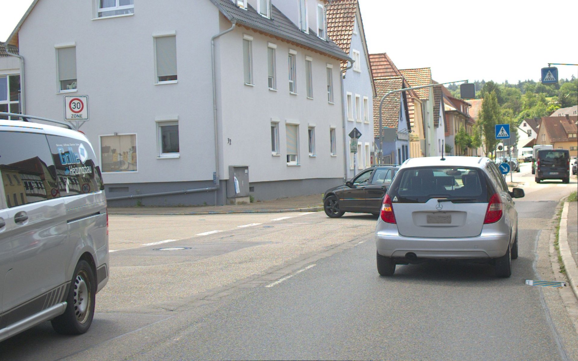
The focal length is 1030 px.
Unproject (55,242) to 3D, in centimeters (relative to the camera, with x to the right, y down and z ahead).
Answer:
(-183, 52, 815)

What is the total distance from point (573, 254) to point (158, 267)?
22.4 feet

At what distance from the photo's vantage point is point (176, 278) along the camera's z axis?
45.1 ft

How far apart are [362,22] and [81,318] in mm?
46066

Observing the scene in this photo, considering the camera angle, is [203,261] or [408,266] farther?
[203,261]

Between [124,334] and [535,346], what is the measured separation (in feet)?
11.8

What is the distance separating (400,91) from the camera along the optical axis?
221 ft

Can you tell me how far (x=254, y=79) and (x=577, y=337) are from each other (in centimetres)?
2955

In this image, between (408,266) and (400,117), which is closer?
(408,266)

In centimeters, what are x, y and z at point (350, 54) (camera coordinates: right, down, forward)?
(305, -579, 4925)

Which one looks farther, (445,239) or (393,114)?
(393,114)

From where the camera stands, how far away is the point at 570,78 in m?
52.1

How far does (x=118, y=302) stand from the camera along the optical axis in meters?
9.79

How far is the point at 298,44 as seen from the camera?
4221 centimetres

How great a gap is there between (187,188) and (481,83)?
26.9 m

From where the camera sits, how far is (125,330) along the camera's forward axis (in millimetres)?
9441

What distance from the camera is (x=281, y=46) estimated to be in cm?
4084

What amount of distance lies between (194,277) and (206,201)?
2269cm

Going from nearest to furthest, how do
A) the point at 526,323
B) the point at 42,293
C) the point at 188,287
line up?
1. the point at 42,293
2. the point at 526,323
3. the point at 188,287

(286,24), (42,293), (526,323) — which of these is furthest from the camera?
(286,24)

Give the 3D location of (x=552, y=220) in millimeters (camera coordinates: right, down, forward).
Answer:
(6753, 1100, 26229)

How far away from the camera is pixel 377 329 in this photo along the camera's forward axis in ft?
31.3

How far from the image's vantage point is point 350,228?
945 inches
